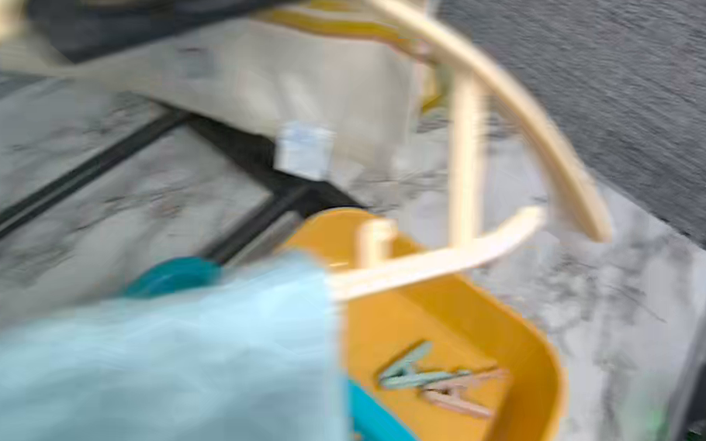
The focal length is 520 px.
For this image, is point column 637, row 190 less than 20 inches away from the camera? True or false?
False.
Work out which of point column 364, row 103 and point column 400, row 339 is closer to the camera.
Point column 364, row 103.
Guess how far point column 603, row 312 is from the lens.
20.3 inches.
So how much further back is point column 184, row 187 than point column 374, row 91, then?
6.6 inches.
Estimate the camera's range to point column 644, row 67.
23.4 inches.
How far would I have to move to get from point column 637, row 190 to point column 603, row 312 in a straight line?
9.3 inches.
